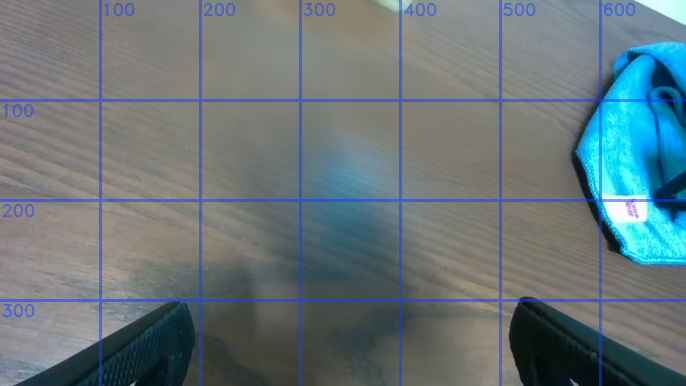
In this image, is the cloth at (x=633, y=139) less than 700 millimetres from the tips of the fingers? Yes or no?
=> Yes.
